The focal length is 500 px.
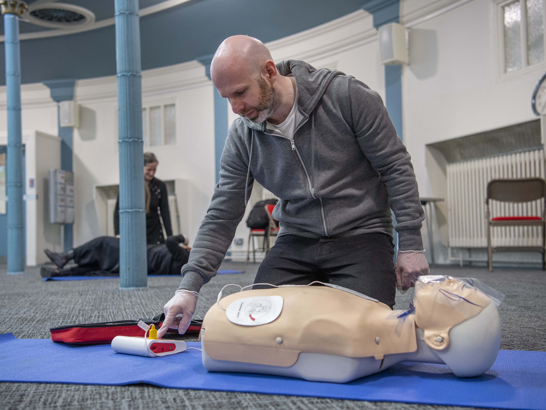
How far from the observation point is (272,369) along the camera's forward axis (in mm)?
1060

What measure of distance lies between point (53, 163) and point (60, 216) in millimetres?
942

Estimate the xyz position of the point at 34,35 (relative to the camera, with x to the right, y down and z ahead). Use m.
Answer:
(-3.50, -2.49, 7.32)

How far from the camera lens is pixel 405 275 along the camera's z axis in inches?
51.0

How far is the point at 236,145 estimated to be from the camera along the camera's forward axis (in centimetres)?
150

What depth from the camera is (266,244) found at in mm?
6391

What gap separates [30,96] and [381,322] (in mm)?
8935

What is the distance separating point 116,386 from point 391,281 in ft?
2.36

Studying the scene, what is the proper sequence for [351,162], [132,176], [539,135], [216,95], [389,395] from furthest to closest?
[216,95] → [539,135] → [132,176] → [351,162] → [389,395]

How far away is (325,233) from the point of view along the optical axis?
142cm

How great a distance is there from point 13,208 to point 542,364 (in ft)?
18.2

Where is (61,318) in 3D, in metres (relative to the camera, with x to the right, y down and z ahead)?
(-0.87, 0.46, 2.04)

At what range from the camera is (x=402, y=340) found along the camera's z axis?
40.6 inches

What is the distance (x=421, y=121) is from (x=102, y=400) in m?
5.07

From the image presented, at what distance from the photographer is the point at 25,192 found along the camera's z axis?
758 cm

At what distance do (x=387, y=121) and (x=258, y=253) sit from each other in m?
6.00

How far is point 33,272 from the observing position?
5.71m

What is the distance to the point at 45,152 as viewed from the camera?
7.87 meters

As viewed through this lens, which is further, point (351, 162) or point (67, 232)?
point (67, 232)

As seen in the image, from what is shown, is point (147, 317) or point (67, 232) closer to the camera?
point (147, 317)

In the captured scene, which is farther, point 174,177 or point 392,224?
point 174,177

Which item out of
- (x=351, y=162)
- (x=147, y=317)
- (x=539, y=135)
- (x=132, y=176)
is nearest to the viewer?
(x=351, y=162)

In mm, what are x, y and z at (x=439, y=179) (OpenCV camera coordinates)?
(1824, -274, 5454)
